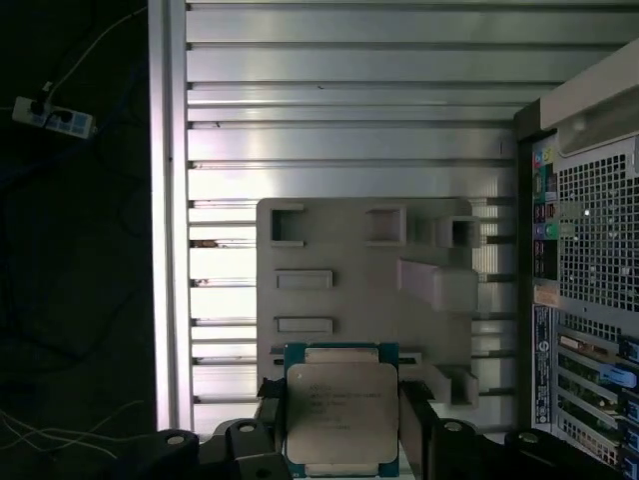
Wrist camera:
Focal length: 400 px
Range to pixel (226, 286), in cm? Roughly 40.1 cm
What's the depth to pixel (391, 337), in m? Roughly 0.400 m
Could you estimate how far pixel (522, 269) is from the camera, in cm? Roughly 39.1 cm
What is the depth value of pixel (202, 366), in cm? Roughly 40.2 cm
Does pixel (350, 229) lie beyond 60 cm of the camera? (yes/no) No
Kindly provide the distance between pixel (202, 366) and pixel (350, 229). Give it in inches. Roughly 8.1 in
